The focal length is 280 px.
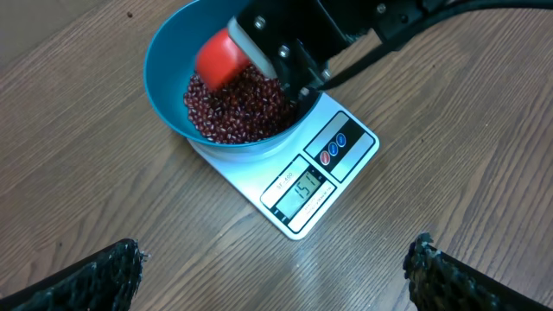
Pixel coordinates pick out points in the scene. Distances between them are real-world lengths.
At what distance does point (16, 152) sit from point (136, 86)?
16.0 cm

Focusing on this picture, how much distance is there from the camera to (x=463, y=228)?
12.03 inches

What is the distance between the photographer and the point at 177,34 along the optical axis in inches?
11.05

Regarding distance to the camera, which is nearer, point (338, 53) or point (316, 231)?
point (338, 53)

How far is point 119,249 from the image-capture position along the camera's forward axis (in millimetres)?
84

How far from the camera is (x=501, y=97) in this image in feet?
1.170

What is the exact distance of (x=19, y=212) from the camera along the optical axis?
0.315 meters

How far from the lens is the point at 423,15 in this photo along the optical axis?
0.521ft

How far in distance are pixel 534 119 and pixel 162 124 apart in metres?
0.464

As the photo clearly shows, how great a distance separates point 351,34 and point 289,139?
0.161 meters

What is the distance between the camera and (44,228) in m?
0.308

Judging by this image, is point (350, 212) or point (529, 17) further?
point (529, 17)

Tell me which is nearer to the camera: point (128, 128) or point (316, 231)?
point (316, 231)

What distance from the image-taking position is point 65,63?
0.380m

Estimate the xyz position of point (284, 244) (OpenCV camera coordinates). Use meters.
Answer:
(0.007, 0.095, 0.301)

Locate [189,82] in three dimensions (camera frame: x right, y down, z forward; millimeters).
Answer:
(-96, -80, 305)

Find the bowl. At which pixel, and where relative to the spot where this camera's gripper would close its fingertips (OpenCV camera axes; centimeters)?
(164,78), offset (-11.1, -11.1, 18.0)

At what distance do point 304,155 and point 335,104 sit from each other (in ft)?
0.244
